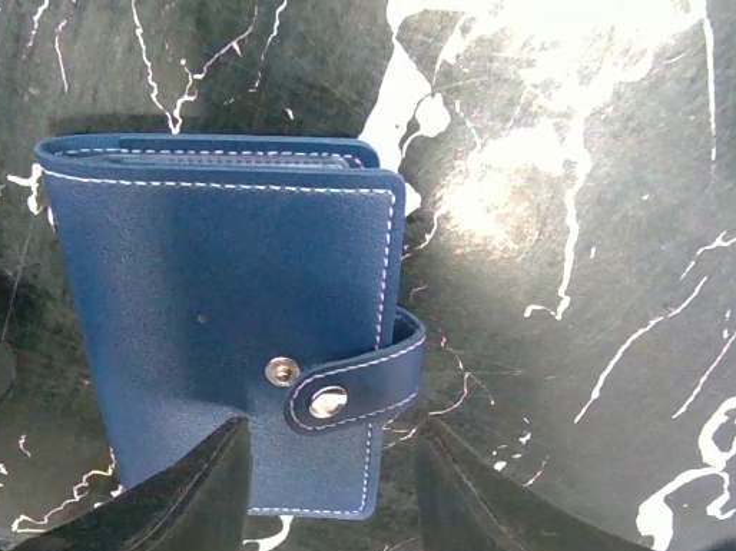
how far in front of the tool tip is the card holder at (229, 232), along the approach
Answer in m. About 0.023 m.
left or right to line up w/ the card holder at (229, 232)? Left.
Along the viewing direction, how far away is the metal stud at (327, 404), in m? About 0.149 m.
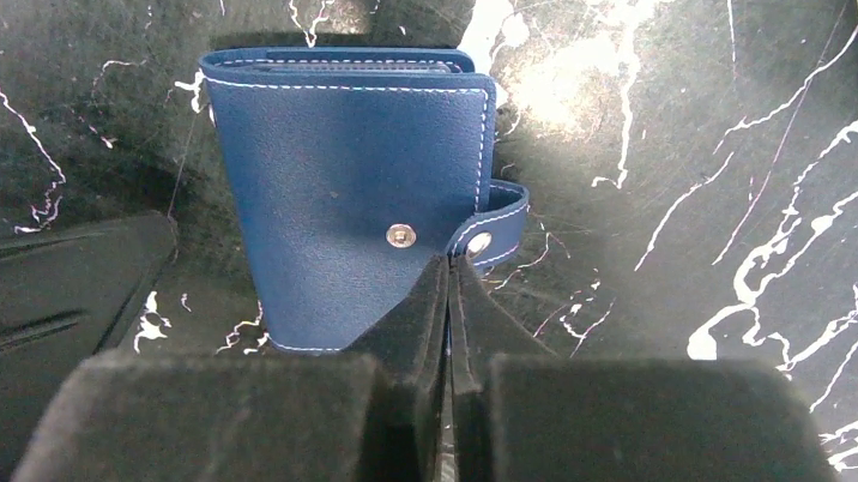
how far in front of the tool tip is the navy card holder at (357, 127), along the approach
Answer in m. About 0.016 m.
left or right to line up w/ the navy card holder at (357, 127)? Left.
Along the viewing direction, how far away is the metal stud at (399, 233), in m? About 0.149 m.
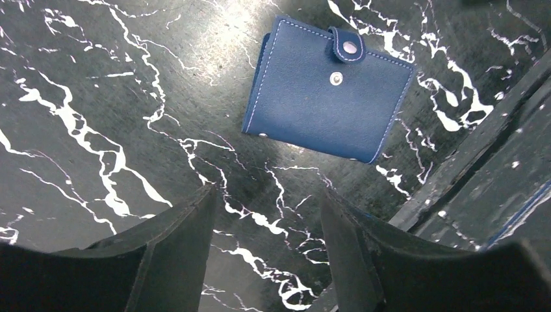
how far in front of the tool tip is the navy card holder at (327, 92), along the approach
Answer in m. About 0.078 m.
left or right to line up w/ the navy card holder at (327, 92)? Right.
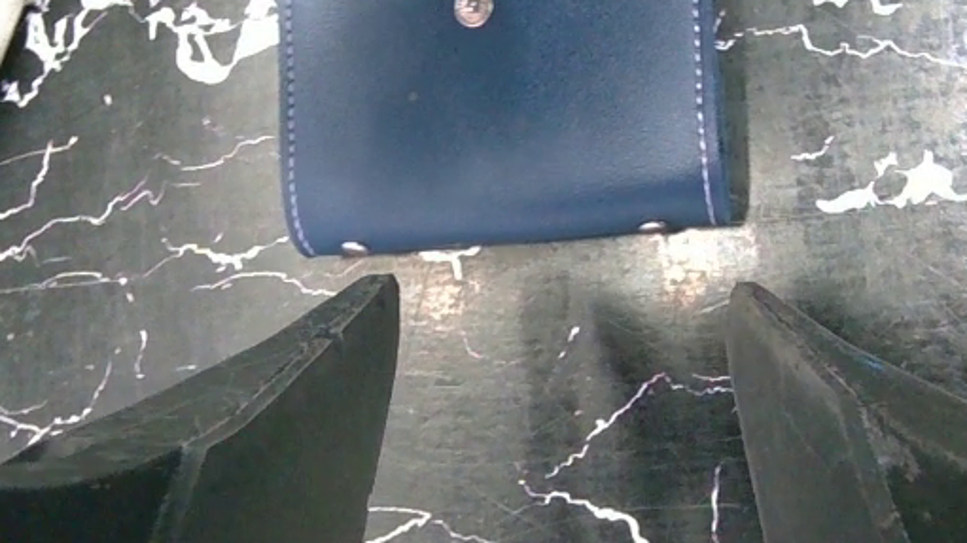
how far in front of the tool tip is the card holder at (500, 76), along the approach
Answer in m. About 0.054 m.
left or right to line up w/ the card holder at (500, 76)? Left.
